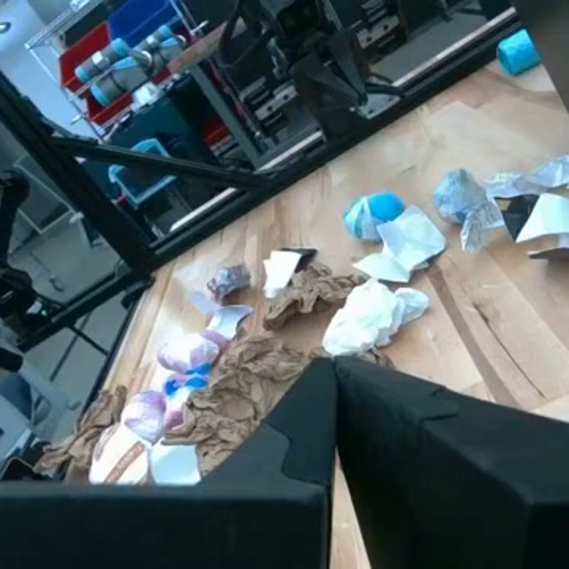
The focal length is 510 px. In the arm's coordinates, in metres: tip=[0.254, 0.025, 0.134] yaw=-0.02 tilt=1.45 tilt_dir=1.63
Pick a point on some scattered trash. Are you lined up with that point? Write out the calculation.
Scattered trash: at (378, 310)
Spot straight below the gripper: below the picture
Error right in the picture ≈ -0.018 m
Error up in the picture ≈ 0.209 m
Picture right, in the arm's axes = (cos(yaw), sin(yaw)) = (cos(-0.02), sin(-0.02)) = (1.000, -0.020)
Picture up, in the arm's axes = (-sin(yaw), cos(yaw)) = (0.020, 1.000)
Move = error right × picture right + error up × picture up = -0.018 × (1.000, -0.020) + 0.209 × (0.020, 1.000) = (-0.014, 0.209) m
Target = tip + move = (0.254, 0.025) + (-0.014, 0.209) = (0.240, 0.234) m
Distance to move = √((-0.014)² + 0.209²) = 0.209 m
Lined up (within 0.02 m)? 0.209 ≥ 0.02, so no
